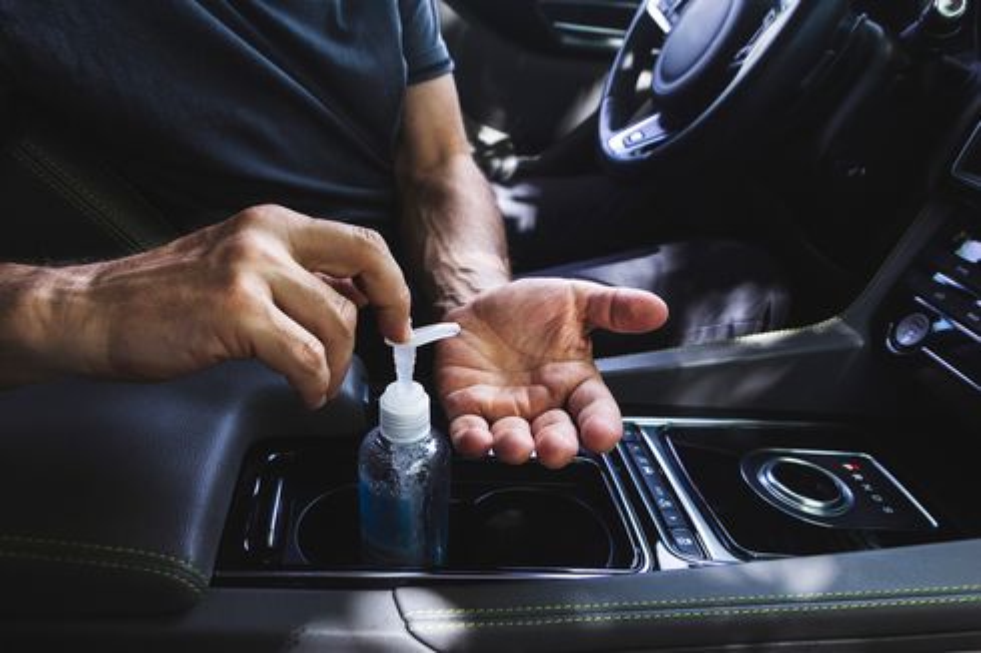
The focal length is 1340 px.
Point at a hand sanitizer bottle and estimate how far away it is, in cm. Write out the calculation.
Pixel: (405, 469)
Opposite edges: (401, 565), (413, 331)
Size in the image = √((413 − 401)² + (565 − 331)²) = 234 px
Physical size ≈ 12.9 cm
Distance = focal length × physical size ÷ size in the image = 1340 × 12.9 ÷ 234 = 73.9 cm
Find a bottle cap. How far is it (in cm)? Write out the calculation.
Pixel: (407, 391)
Opposite edges: (395, 441), (427, 327)
Size in the image = √((427 − 395)² + (441 − 327)²) = 118 px
Physical size ≈ 6.0 cm
Distance = focal length × physical size ÷ size in the image = 1340 × 6.0 ÷ 118 = 68.1 cm
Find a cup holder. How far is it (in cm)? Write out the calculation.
Pixel: (477, 521)
Opposite edges: (233, 517), (633, 525)
Size in the image = √((633 − 233)² + (525 − 517)²) = 400 px
Physical size ≈ 23.3 cm
Distance = focal length × physical size ÷ size in the image = 1340 × 23.3 ÷ 400 = 78.1 cm
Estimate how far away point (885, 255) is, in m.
0.919
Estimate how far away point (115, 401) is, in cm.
74.2
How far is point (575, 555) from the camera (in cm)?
75.8
